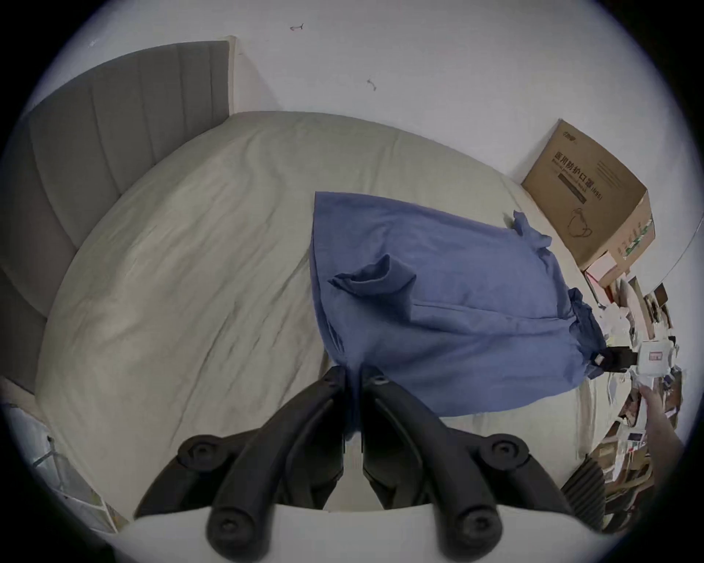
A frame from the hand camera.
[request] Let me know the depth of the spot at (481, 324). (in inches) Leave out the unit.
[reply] 8.9
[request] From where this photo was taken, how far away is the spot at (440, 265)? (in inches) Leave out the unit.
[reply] 10.7
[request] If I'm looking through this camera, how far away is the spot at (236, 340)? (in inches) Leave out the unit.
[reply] 6.9
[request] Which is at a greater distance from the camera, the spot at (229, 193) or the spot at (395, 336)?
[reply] spot at (229, 193)
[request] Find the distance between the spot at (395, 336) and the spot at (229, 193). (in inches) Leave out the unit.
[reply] 13.0
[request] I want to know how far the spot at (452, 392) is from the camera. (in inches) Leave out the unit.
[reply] 7.0
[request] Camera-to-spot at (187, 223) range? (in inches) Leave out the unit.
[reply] 9.4
